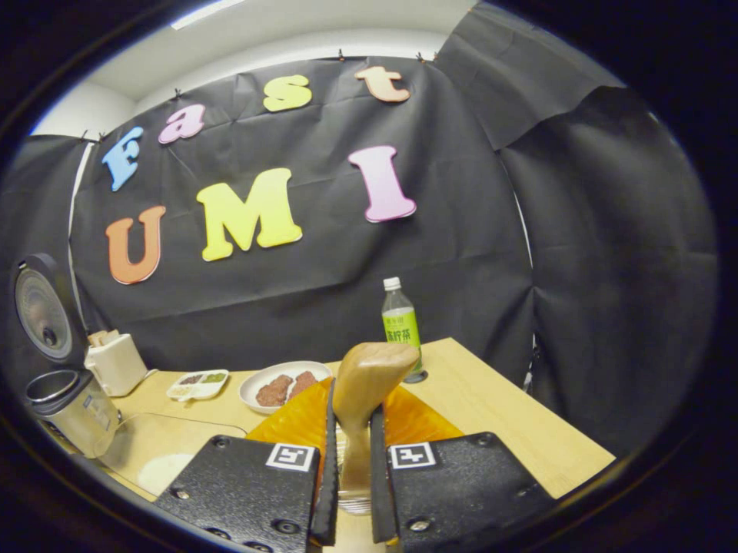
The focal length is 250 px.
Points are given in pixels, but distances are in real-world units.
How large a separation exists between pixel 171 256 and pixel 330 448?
0.943 m

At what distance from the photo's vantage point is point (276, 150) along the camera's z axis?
2.467ft

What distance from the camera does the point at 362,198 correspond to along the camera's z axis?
0.779 m

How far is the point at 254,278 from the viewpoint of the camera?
2.487 feet

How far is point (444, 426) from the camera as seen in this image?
7.9cm

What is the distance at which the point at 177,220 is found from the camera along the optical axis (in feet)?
2.269

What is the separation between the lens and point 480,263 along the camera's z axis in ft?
2.602

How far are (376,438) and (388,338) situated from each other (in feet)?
1.325

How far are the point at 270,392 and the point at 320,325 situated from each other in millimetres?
366

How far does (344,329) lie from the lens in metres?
0.796

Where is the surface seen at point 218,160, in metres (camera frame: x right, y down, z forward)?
(-0.555, -0.508, 0.710)

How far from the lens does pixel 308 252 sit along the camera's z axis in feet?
2.578

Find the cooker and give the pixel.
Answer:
[71, 408]

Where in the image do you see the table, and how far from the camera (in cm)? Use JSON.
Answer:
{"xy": [510, 415], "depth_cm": 25.6}

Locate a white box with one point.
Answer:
[118, 361]

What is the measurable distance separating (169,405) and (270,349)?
42.3 cm

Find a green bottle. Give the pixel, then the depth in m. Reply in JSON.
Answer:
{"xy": [400, 321], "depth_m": 0.450}

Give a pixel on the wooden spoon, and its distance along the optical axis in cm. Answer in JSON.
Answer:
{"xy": [370, 370], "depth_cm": 9.2}

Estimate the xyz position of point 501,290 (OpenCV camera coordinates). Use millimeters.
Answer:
(470, 54, 786)

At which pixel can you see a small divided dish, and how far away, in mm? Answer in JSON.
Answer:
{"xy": [198, 383], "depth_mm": 471}
